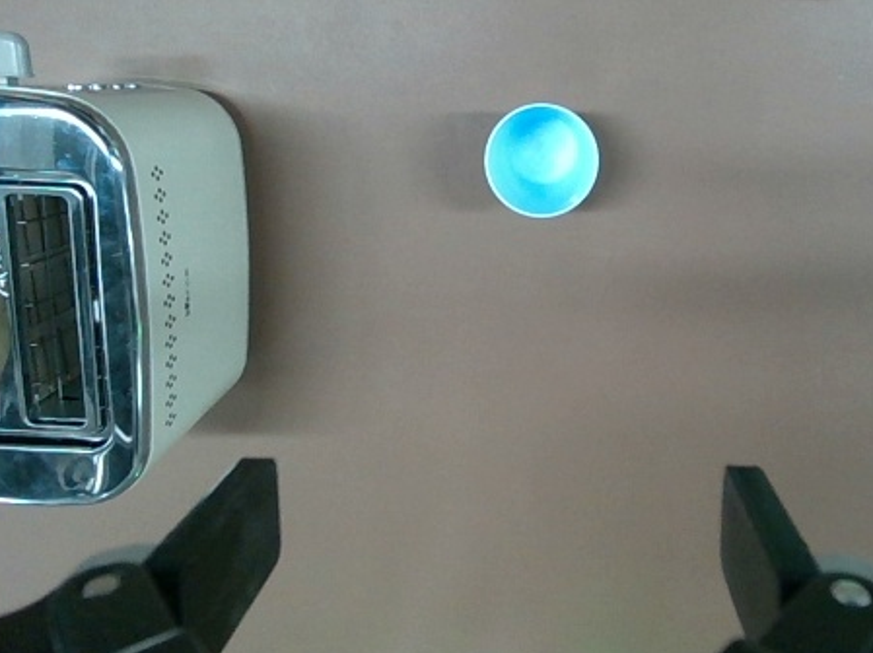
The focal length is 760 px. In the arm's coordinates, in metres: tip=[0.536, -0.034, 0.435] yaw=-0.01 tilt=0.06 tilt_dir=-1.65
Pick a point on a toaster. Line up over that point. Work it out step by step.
Toaster: pixel (100, 193)
Going straight down, the gripper lands at: (538, 216)
Gap right in the picture ≈ -0.237 m
Gap up in the picture ≈ 0.045 m
Picture right, in the arm's axes = (cos(yaw), sin(yaw)) = (cos(-0.01), sin(-0.01)) = (1.000, -0.010)
Picture up, in the arm's axes = (-sin(yaw), cos(yaw)) = (0.010, 1.000)
Move = gap right × picture right + gap up × picture up = -0.237 × (1.000, -0.010) + 0.045 × (0.010, 1.000) = (-0.237, 0.047) m
Target = tip + move = (0.536, -0.034) + (-0.237, 0.047) = (0.299, 0.013) m
Distance to move = √((-0.237)² + 0.047²) = 0.242 m
Lined up already (within 0.02 m)? 0.242 ≥ 0.02, so no
